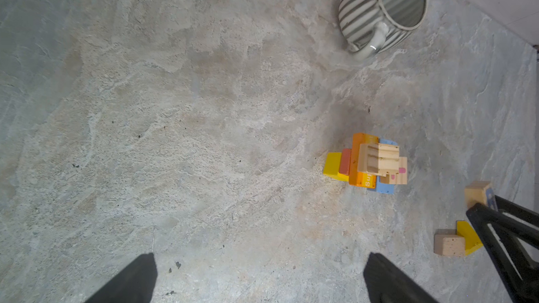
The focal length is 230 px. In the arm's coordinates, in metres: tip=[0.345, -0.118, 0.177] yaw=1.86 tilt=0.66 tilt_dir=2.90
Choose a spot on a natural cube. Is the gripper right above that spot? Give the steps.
Natural cube: at (448, 244)
Spot straight below the gripper: (200, 199)
Error right in the picture ≈ 0.405 m
Error up in the picture ≈ -0.092 m
Picture right, in the arm's axes = (cos(yaw), sin(yaw)) = (cos(1.86), sin(1.86)) = (-0.285, 0.958)
Picture up, in the arm's axes = (-sin(yaw), cos(yaw)) = (-0.958, -0.285)
Move = error right × picture right + error up × picture up = 0.405 × (-0.285, 0.958) + (-0.092) × (-0.958, -0.285) = (-0.027, 0.414) m
Goal = tip + move = (0.345, -0.118) + (-0.027, 0.414) = (0.318, 0.296) m
Distance to move = √((-0.027)² + 0.414²) = 0.415 m
Lined up (within 0.02 m)? 0.415 ≥ 0.02, so no
